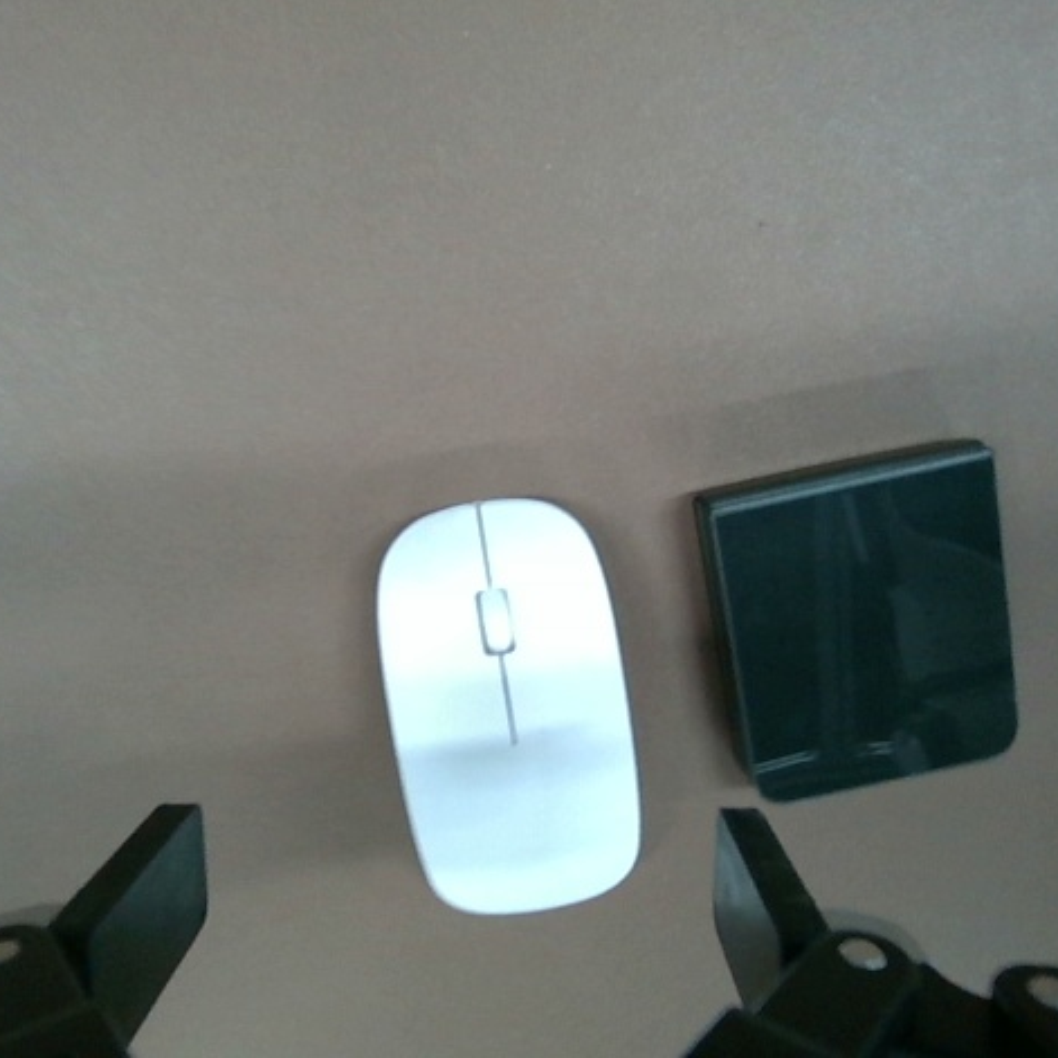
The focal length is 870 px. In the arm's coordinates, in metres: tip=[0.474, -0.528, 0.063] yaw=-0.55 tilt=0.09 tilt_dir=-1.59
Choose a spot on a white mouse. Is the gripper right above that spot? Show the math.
White mouse: at (504, 699)
Spot straight below the gripper: (462, 758)
Error right in the picture ≈ 0.011 m
Error up in the picture ≈ 0.015 m
Picture right, in the arm's axes = (cos(yaw), sin(yaw)) = (cos(-0.55), sin(-0.55)) = (0.853, -0.523)
Picture up, in the arm's axes = (-sin(yaw), cos(yaw)) = (0.523, 0.853)
Move = error right · picture right + error up · picture up = 0.011 · (0.853, -0.523) + 0.015 · (0.523, 0.853) = (0.017, 0.007) m
Target = tip + move = (0.474, -0.528) + (0.017, 0.007) = (0.491, -0.521) m
Length of the move = √(0.017² + 0.007²) = 0.018 m
Lined up (within 0.02 m)? 0.018 < 0.02, so yes
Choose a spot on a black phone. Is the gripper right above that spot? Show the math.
Black phone: at (861, 621)
Spot straight below the gripper: (462, 758)
Error right in the picture ≈ 0.101 m
Error up in the picture ≈ 0.028 m
Picture right, in the arm's axes = (cos(yaw), sin(yaw)) = (cos(-0.55), sin(-0.55)) = (0.853, -0.523)
Picture up, in the arm's axes = (-sin(yaw), cos(yaw)) = (0.523, 0.853)
Move = error right · picture right + error up · picture up = 0.101 · (0.853, -0.523) + 0.028 · (0.523, 0.853) = (0.101, -0.029) m
Target = tip + move = (0.474, -0.528) + (0.101, -0.029) = (0.575, -0.557) m
Length of the move = √(0.101² + (-0.029)²) = 0.105 m
Lined up (within 0.02 m)? 0.105 ≥ 0.02, so no
